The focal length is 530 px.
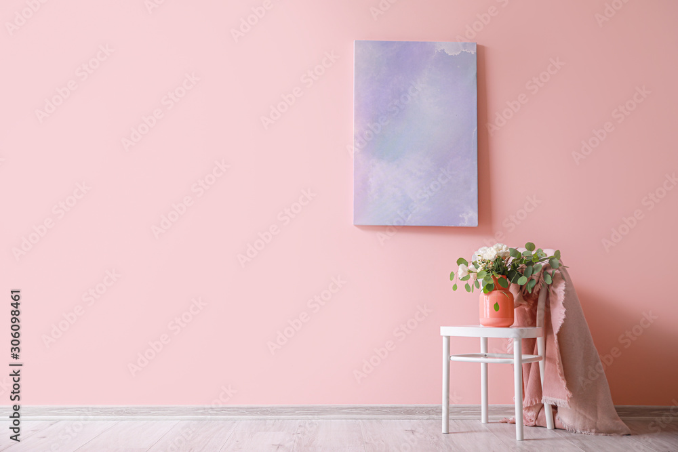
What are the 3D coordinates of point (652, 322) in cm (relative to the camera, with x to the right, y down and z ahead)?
(139, 43, 237)

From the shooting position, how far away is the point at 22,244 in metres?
2.30

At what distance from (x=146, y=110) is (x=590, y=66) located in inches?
79.8

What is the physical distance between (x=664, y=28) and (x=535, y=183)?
3.13 ft

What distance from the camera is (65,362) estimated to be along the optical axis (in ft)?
7.41

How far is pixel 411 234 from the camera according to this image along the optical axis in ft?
7.79

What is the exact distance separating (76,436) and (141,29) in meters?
1.72

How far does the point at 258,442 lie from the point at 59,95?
67.6 inches

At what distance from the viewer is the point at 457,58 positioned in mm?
2410

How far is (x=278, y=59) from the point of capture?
2418 mm

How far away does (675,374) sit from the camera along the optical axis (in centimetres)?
234

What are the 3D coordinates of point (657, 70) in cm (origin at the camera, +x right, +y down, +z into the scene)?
(146, -71, 246)

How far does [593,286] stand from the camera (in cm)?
238

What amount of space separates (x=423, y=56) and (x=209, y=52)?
0.96 m

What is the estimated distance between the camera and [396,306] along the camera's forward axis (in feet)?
7.68

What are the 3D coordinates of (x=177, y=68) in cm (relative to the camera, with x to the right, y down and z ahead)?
(-72, -70, 239)

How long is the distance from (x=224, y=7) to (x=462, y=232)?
1475 mm

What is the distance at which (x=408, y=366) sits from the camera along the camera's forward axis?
7.58ft
